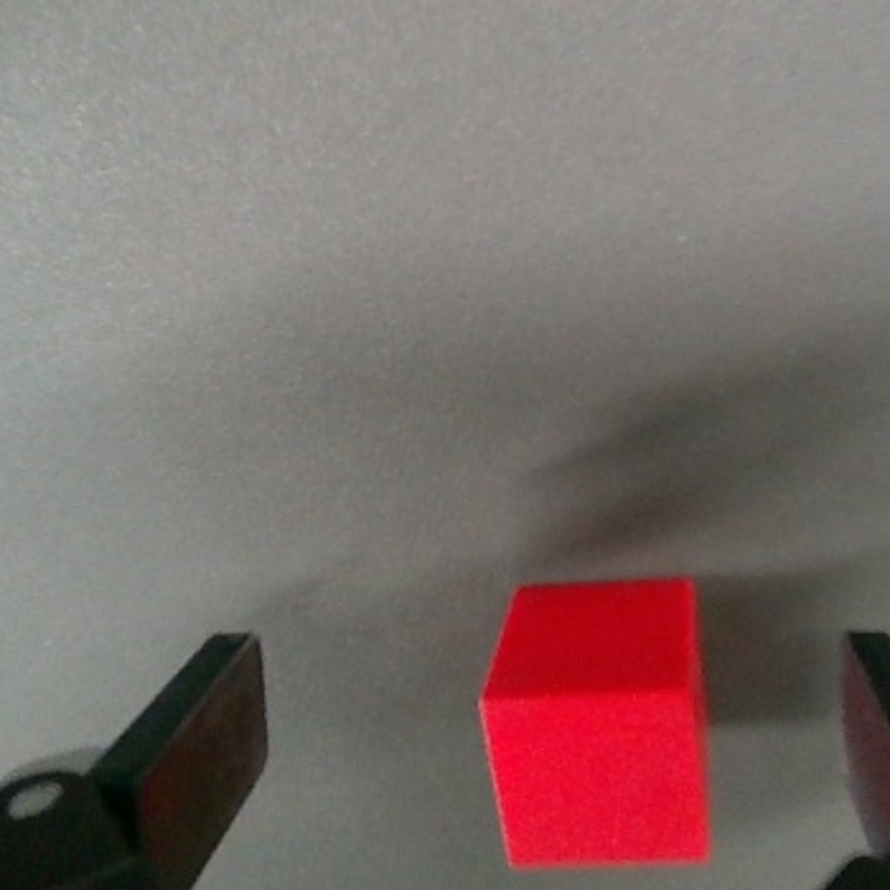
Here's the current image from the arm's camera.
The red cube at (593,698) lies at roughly 14.8 cm from the camera.
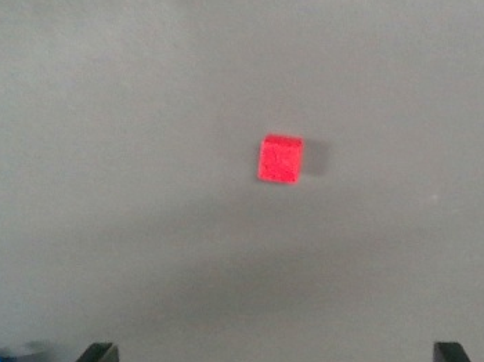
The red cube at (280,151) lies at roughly 49.6 cm from the camera.
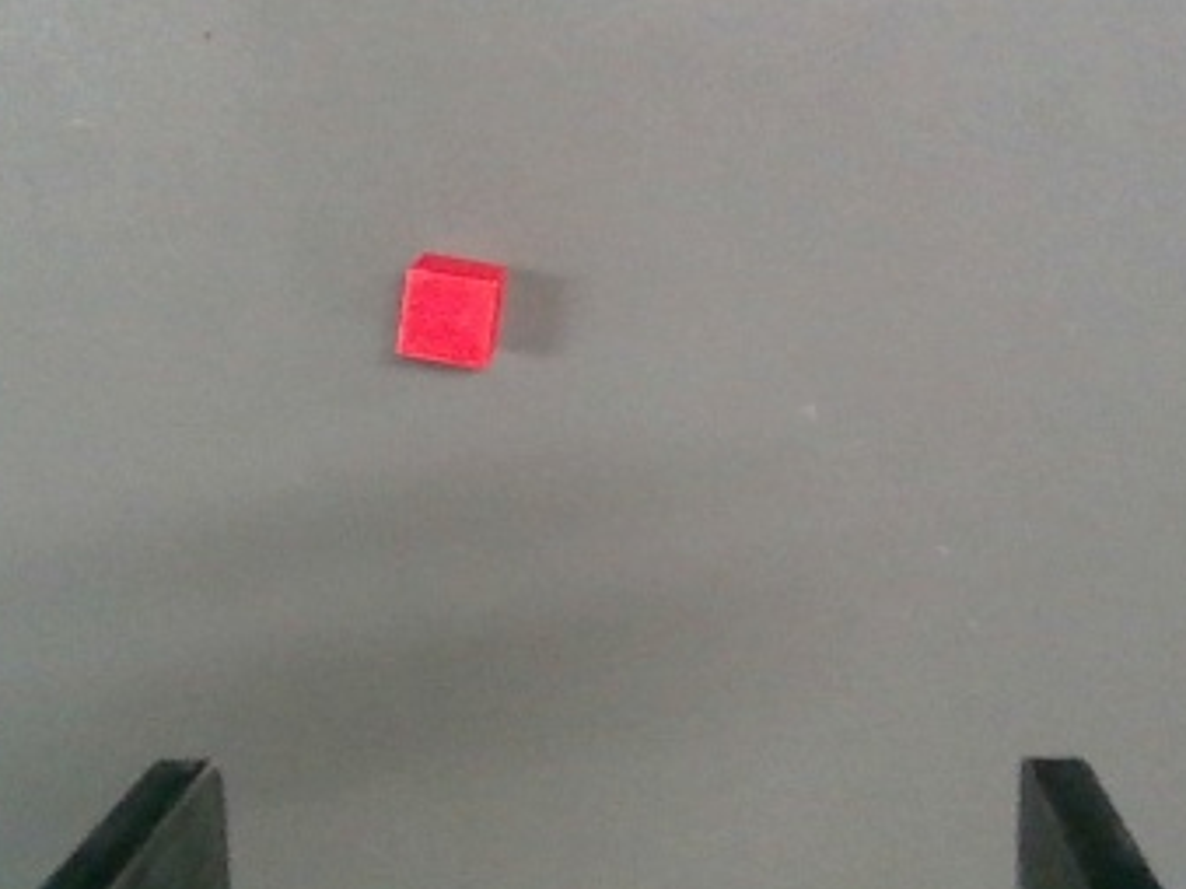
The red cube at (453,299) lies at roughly 53.4 cm from the camera.
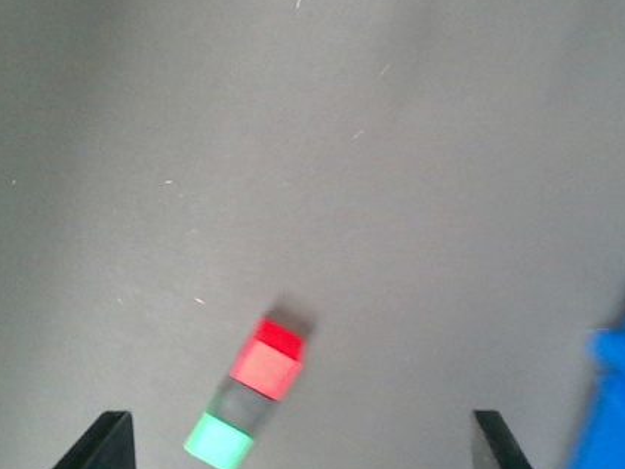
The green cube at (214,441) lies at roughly 41.6 cm from the camera.
